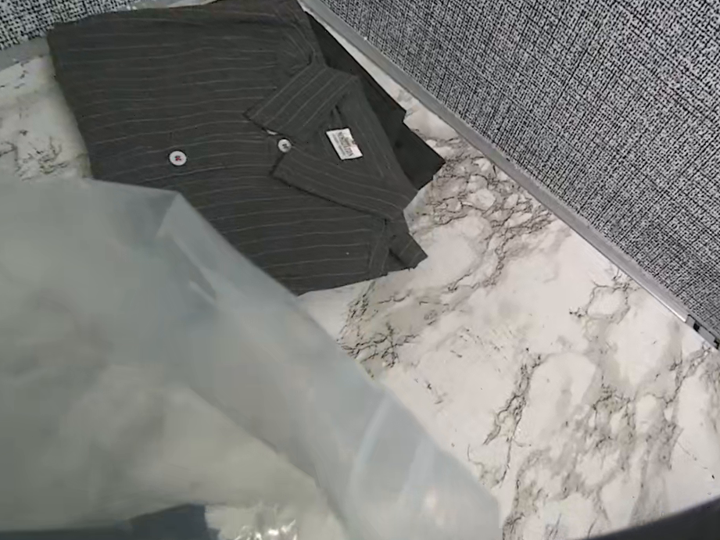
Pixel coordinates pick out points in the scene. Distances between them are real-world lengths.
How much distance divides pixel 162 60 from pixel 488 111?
0.33 meters

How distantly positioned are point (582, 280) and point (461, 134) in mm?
194

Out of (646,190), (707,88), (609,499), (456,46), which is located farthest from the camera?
(456,46)

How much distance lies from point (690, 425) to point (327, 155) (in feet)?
1.36

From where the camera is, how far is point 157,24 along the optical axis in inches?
20.46

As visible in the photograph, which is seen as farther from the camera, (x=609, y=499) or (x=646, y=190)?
(x=646, y=190)

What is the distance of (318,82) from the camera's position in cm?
53.0

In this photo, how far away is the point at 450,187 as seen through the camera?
520 millimetres

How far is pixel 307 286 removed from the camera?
43.4 cm

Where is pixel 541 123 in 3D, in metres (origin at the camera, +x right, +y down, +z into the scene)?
(0.210, -0.158, 0.574)

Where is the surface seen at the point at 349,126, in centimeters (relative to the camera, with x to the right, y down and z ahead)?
(-0.3, -12.7, 51.7)

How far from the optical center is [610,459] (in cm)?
41.2

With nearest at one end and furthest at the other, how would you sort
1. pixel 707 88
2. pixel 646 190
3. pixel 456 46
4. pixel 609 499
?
pixel 609 499
pixel 707 88
pixel 646 190
pixel 456 46

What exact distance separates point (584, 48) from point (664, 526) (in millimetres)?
520

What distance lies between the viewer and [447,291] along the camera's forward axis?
1.516 feet

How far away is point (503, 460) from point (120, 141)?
0.38m

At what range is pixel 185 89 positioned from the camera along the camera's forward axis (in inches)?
19.28

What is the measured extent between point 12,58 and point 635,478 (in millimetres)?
595

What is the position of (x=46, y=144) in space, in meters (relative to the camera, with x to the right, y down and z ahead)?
(-0.222, -0.086, 0.457)

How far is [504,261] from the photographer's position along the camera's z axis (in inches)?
19.25

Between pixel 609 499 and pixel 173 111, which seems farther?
pixel 173 111

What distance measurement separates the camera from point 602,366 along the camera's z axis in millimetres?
452

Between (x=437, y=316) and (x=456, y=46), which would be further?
(x=456, y=46)
